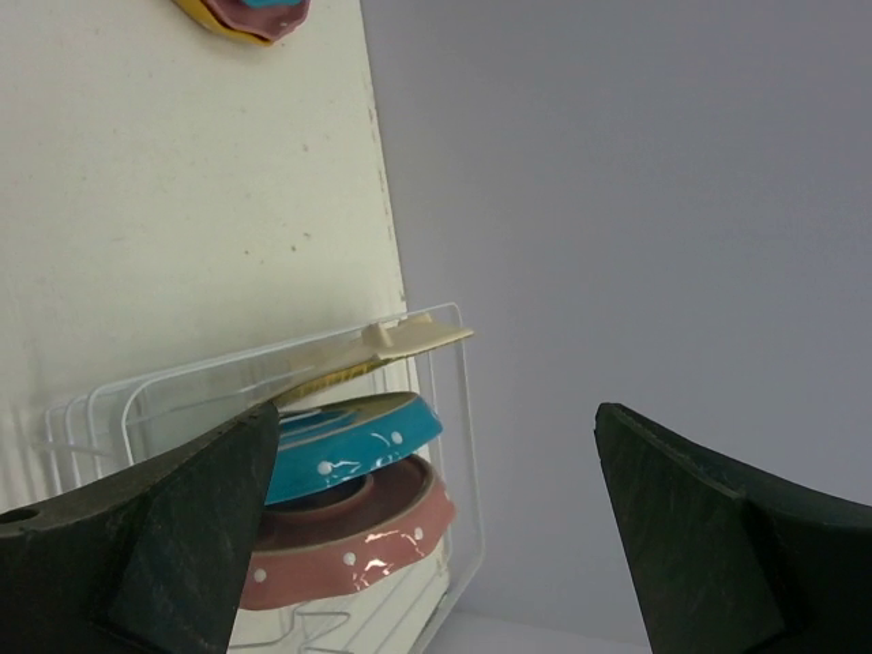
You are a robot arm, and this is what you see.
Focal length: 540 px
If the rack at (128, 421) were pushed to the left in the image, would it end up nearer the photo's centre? No
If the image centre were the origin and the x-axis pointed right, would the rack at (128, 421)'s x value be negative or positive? Negative
